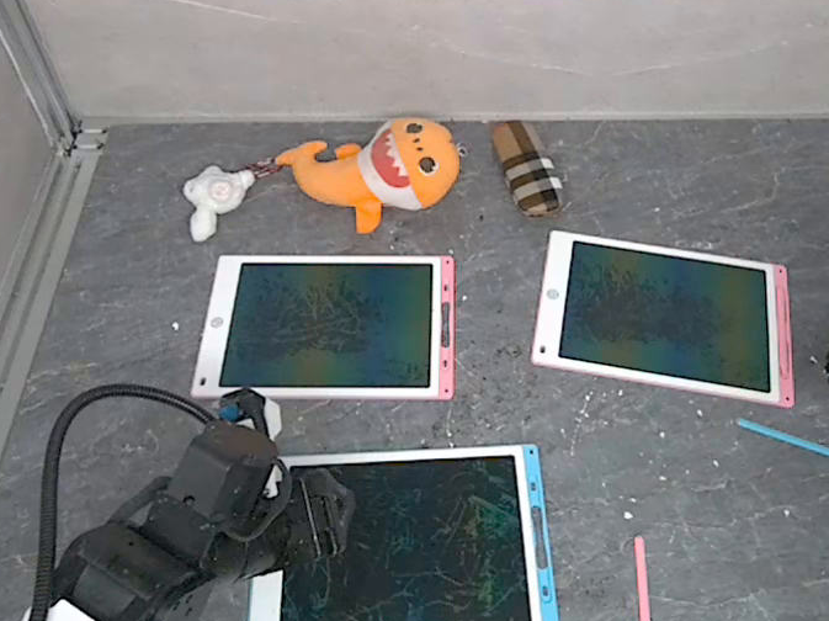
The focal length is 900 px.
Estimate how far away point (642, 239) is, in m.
1.109
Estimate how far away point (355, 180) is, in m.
1.080
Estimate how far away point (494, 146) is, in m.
1.182
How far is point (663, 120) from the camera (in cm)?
123.3
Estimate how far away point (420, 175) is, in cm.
107.6
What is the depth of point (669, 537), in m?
0.872
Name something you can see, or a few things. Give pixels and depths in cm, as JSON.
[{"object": "long pink stylus", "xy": [647, 604], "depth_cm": 83.4}, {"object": "orange shark plush toy", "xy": [410, 164], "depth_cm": 107.3}, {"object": "white small plush toy", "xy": [212, 191], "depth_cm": 109.9}]
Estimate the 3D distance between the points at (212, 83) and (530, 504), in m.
0.692
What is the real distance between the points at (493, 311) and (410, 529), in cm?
27.0
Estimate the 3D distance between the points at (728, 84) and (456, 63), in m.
0.373
